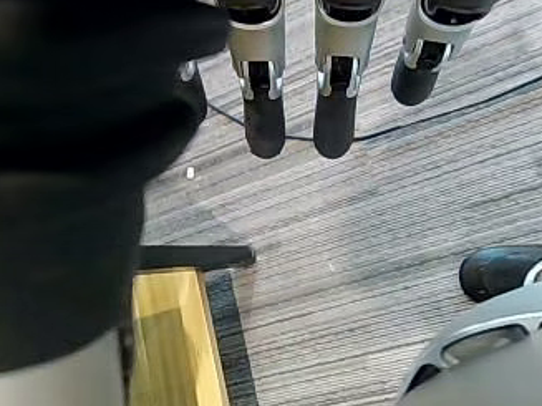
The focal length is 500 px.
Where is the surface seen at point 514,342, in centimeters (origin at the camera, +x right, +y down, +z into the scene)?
(7.4, 4.3, 15.2)

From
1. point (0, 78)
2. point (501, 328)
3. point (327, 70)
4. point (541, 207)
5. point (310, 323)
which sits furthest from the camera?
point (310, 323)

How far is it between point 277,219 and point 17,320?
580 mm

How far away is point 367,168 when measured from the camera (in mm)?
585

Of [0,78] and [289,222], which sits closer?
[0,78]

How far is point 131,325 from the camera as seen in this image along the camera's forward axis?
0.07m

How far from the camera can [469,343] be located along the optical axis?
0.571ft

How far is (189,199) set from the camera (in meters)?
0.69

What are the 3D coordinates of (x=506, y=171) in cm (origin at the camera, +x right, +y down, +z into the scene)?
(25.2, -3.3, 51.8)

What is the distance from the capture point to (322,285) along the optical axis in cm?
60.4

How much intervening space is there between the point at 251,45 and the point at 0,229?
9.3 centimetres

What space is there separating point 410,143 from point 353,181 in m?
0.08

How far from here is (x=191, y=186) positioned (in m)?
0.69

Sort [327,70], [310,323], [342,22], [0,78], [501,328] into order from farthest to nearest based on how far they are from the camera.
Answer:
[310,323] > [501,328] > [327,70] > [342,22] > [0,78]

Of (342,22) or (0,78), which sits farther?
(342,22)

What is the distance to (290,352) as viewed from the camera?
2.030 feet

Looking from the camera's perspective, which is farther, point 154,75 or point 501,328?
point 501,328

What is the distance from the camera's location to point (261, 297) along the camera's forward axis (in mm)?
639

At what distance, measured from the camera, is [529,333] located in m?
0.15

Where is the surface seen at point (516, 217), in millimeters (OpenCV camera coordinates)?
(258, 16, 512)

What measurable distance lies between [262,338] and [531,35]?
1.545 ft

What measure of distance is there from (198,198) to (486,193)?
0.37m

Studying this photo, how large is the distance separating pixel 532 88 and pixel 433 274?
0.23m
